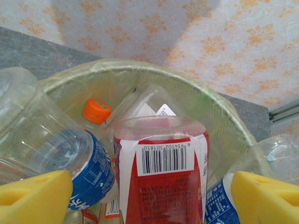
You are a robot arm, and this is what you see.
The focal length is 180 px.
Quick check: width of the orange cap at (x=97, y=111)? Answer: About 3.0 cm
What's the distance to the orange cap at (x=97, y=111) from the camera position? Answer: About 20.9 cm
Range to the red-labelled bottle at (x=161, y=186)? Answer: About 10.5 cm
